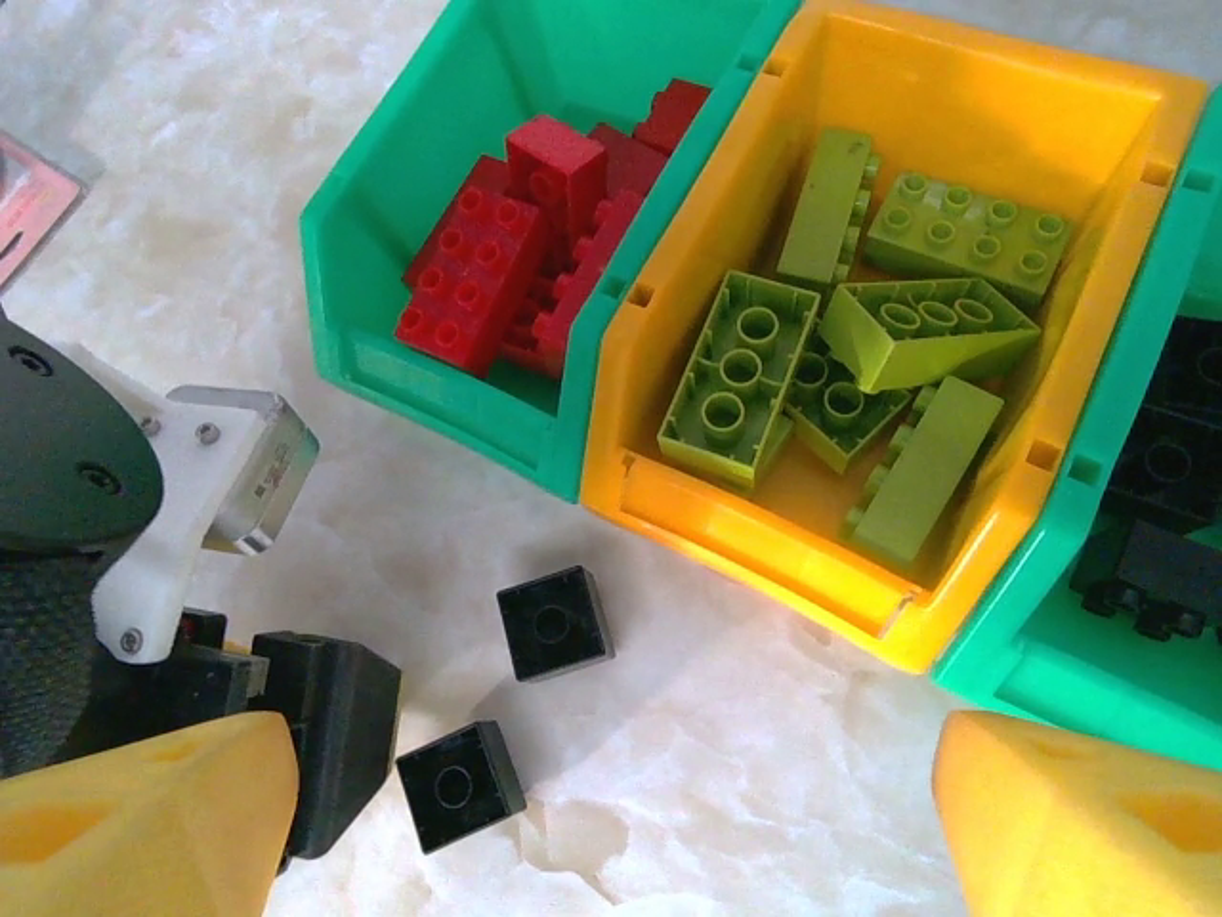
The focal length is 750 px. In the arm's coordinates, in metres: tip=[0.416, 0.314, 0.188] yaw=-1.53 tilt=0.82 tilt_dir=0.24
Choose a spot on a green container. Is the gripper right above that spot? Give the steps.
Green container: at (499, 62)
Spot straight below the gripper: (719, 740)
Offset right in the picture ≈ -0.068 m
Offset up in the picture ≈ 0.253 m
Picture right, in the arm's axes = (cos(yaw), sin(yaw)) = (cos(-1.53), sin(-1.53)) = (0.041, -0.999)
Picture up, in the arm's axes = (-sin(yaw), cos(yaw)) = (0.999, 0.041)
Move = offset right × picture right + offset up × picture up = -0.068 × (0.041, -0.999) + 0.253 × (0.999, 0.041) = (0.250, 0.078) m
New position = tip + move = (0.416, 0.314) + (0.250, 0.078) = (0.666, 0.392) m
Length of the move = √(0.250² + 0.078²) = 0.262 m
Lined up (within 0.02 m)? 0.262 ≥ 0.02, so no
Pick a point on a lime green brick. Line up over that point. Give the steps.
Lime green brick: at (728, 428)
Spot straight below the gripper: (719, 740)
Offset right in the picture ≈ 0.012 m
Offset up in the picture ≈ 0.089 m
Picture right, in the arm's axes = (cos(yaw), sin(yaw)) = (cos(-1.53), sin(-1.53)) = (0.041, -0.999)
Picture up, in the arm's axes = (-sin(yaw), cos(yaw)) = (0.999, 0.041)
Move = offset right × picture right + offset up × picture up = 0.012 × (0.041, -0.999) + 0.089 × (0.999, 0.041) = (0.089, -0.008) m
New position = tip + move = (0.416, 0.314) + (0.089, -0.008) = (0.505, 0.306) m
Length of the move = √(0.089² + (-0.008)²) = 0.089 m
Lined up before moving (within 0.02 m)? 0.089 ≥ 0.02, so no
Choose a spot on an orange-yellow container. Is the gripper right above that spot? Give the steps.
Orange-yellow container: at (1075, 134)
Spot straight below the gripper: (719, 740)
Offset right in the picture ≈ 0.124 m
Offset up in the picture ≈ 0.174 m
Picture right, in the arm's axes = (cos(yaw), sin(yaw)) = (cos(-1.53), sin(-1.53)) = (0.041, -0.999)
Picture up, in the arm's axes = (-sin(yaw), cos(yaw)) = (0.999, 0.041)
Move = offset right × picture right + offset up × picture up = 0.124 × (0.041, -0.999) + 0.174 × (0.999, 0.041) = (0.179, -0.117) m
New position = tip + move = (0.416, 0.314) + (0.179, -0.117) = (0.595, 0.197) m
Length of the move = √(0.179² + (-0.117)²) = 0.214 m
Lined up (within 0.02 m)? 0.214 ≥ 0.02, so no
